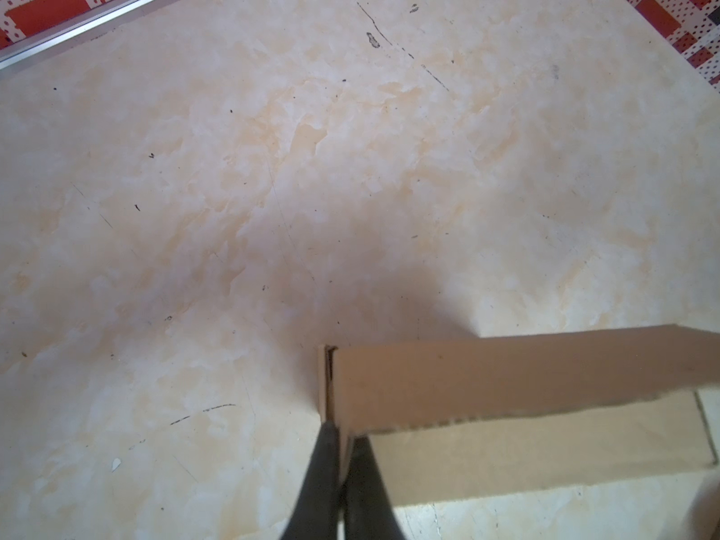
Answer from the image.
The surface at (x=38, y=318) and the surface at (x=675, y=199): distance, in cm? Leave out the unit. 64.9
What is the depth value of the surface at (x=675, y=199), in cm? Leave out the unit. 38.4
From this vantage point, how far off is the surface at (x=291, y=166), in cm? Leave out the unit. 28.9
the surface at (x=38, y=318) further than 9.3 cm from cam Yes.
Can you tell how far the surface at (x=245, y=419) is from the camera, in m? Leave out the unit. 0.233
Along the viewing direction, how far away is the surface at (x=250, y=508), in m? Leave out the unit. 0.221
